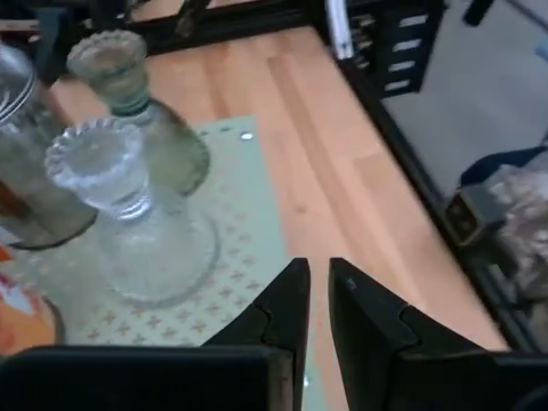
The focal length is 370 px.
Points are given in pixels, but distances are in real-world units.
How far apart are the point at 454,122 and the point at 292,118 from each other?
127.5 cm

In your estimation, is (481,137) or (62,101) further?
(481,137)

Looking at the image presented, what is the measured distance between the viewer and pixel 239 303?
203 millimetres

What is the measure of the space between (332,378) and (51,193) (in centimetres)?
24.6

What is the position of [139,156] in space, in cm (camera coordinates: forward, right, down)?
(15.7, -5.7, -2.0)

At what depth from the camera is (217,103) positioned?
1.675 ft

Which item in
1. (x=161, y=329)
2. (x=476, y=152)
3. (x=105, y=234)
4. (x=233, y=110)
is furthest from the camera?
(x=476, y=152)

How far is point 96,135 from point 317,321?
245 mm

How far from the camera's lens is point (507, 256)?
0.320 m

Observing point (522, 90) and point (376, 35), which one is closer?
point (376, 35)

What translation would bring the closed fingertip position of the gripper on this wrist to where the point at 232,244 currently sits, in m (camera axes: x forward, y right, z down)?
(0.117, -0.038, 0.004)

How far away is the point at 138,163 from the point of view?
0.157 m

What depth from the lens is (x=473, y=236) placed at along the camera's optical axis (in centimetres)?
33.1

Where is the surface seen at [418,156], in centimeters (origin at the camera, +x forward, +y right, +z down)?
(43.0, 17.0, -5.7)

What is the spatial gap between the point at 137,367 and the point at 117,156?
132mm

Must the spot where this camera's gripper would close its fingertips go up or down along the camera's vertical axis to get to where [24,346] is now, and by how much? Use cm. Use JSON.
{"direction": "down", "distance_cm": 4.1}

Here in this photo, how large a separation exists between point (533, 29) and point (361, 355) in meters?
2.445

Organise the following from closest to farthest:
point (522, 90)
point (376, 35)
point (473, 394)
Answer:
point (473, 394)
point (376, 35)
point (522, 90)

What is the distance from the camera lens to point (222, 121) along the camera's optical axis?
0.292 metres

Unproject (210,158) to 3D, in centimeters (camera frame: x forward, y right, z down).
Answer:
(27.0, -4.6, -3.4)

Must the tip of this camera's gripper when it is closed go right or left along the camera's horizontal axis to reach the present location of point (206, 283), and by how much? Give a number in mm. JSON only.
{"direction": "left", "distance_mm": 51}

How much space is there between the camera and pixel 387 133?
45.7 cm

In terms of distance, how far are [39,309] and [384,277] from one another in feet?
0.911

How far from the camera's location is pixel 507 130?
1.469 metres

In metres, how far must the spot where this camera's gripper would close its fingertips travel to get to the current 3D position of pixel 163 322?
0.124

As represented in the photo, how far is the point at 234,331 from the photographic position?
0.207ft

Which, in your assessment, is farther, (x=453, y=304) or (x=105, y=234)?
(x=453, y=304)
